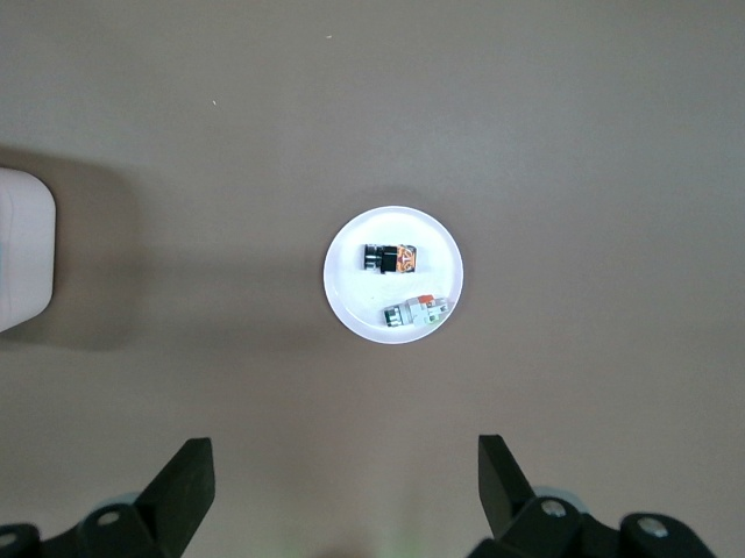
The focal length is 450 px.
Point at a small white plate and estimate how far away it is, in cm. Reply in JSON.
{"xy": [353, 298], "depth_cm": 61.5}
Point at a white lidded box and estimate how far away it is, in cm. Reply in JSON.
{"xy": [25, 250], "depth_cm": 52.5}
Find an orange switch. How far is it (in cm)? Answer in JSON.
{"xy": [389, 257], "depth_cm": 59.2}
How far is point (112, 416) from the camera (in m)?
0.65
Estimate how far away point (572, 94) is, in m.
0.58
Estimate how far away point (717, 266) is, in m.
0.62
